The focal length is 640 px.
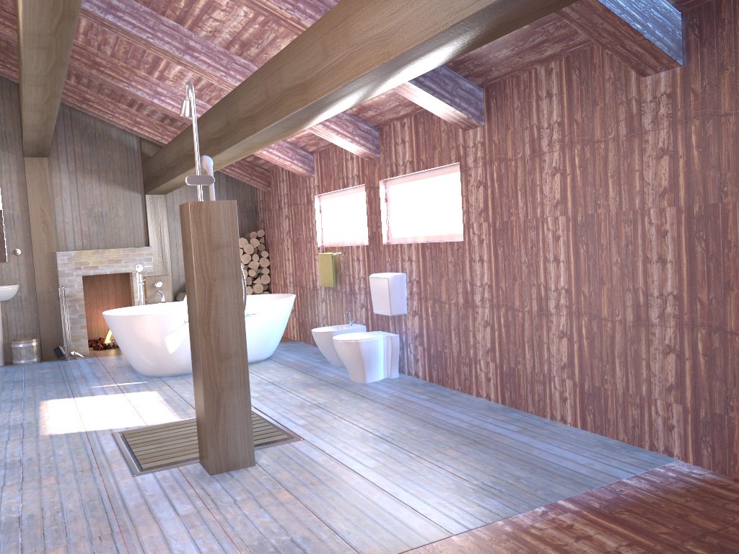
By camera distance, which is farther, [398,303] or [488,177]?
[398,303]

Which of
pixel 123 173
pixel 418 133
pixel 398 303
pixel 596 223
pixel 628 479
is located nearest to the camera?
pixel 628 479

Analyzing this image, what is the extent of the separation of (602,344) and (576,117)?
131 centimetres

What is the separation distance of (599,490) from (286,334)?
5870mm

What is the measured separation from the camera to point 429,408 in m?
4.53

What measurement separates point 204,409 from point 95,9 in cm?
316

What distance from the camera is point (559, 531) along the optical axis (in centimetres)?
259

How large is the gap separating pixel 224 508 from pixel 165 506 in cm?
30

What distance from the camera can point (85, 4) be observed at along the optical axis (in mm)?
4655

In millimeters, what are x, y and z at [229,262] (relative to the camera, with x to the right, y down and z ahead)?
(-762, -76, 3474)

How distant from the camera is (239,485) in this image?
10.8 ft

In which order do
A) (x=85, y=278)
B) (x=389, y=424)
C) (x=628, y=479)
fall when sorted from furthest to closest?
(x=85, y=278) → (x=389, y=424) → (x=628, y=479)

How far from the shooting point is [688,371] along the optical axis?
3182 mm

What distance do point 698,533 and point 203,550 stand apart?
1.97 metres

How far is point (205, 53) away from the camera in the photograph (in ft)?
16.6

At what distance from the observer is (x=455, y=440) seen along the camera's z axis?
3.80 m

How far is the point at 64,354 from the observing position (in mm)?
7691

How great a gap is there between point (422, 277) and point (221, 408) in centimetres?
233

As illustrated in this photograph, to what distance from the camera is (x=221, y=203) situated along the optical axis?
11.3 feet

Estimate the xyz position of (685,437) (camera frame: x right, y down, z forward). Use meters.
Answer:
(1.59, 0.81, 3.23)

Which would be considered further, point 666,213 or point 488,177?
point 488,177

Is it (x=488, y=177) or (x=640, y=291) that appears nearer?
(x=640, y=291)

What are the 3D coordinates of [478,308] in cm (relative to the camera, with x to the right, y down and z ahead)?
(80, 23, 466)
